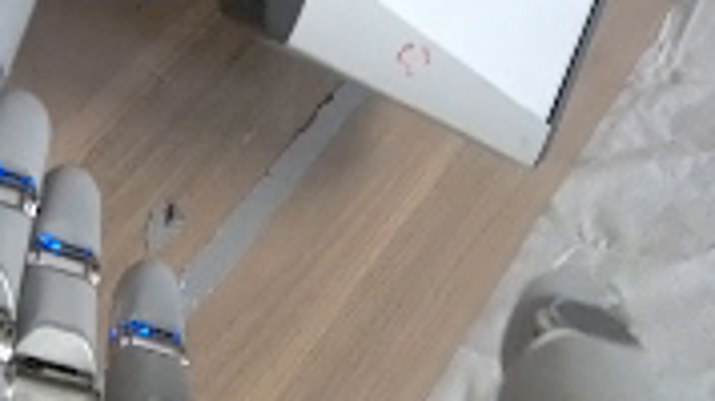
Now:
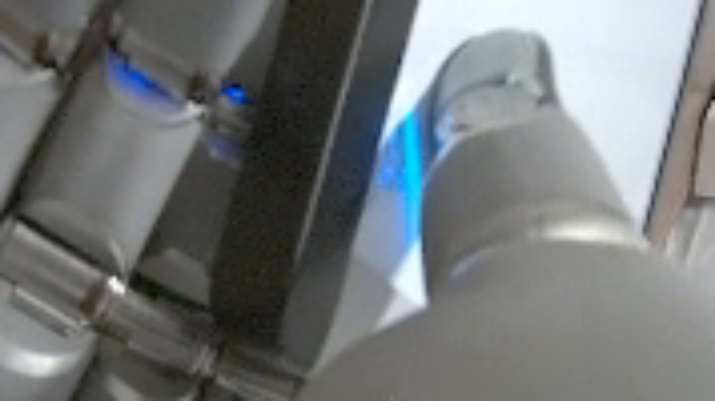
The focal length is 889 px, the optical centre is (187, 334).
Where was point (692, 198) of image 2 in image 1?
out of view
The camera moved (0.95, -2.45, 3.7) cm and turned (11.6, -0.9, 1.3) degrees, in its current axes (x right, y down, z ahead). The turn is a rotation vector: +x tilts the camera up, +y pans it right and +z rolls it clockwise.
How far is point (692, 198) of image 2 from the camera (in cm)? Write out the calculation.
In image 1: out of view, so can't triangulate
Estimated depth ≈ 77.9 cm
